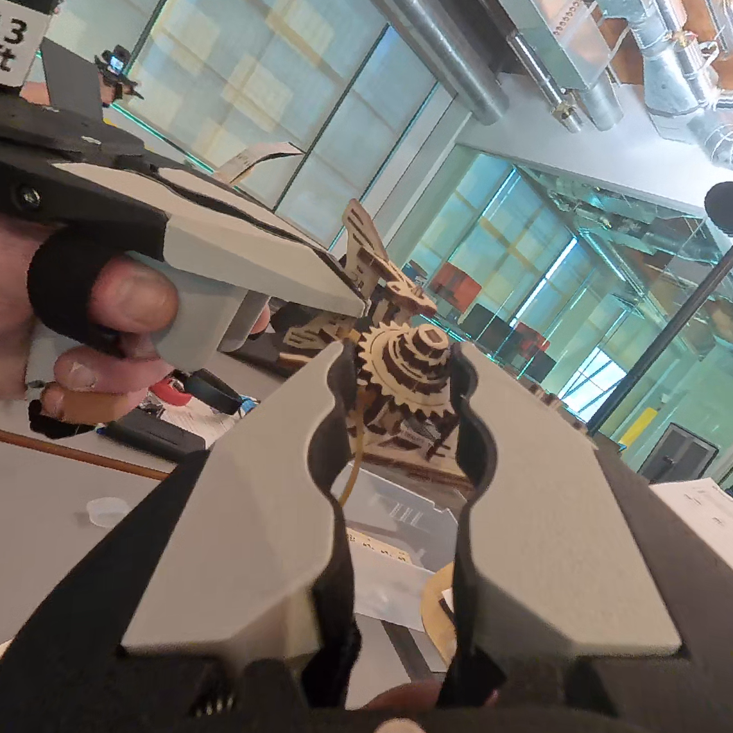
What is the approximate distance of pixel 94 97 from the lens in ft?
3.605

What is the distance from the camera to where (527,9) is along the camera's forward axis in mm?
3211

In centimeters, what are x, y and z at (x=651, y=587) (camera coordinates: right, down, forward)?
(3.9, 3.0, 6.5)

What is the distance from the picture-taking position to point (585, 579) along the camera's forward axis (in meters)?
0.067

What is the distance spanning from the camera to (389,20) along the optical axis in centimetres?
487.4

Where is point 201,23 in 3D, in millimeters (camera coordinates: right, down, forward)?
(-1286, -2713, 4409)

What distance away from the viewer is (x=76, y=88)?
105.8 cm

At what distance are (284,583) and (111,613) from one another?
2.1 cm

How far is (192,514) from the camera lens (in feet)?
0.265

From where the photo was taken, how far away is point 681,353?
4.592 m

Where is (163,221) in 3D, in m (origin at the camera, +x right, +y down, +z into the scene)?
(-0.059, -0.042, 0.161)

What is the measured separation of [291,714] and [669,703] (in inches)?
1.62

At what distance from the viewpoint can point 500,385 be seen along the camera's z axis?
0.110 meters

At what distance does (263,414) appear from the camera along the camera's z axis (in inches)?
4.06

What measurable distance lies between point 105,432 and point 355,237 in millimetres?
607
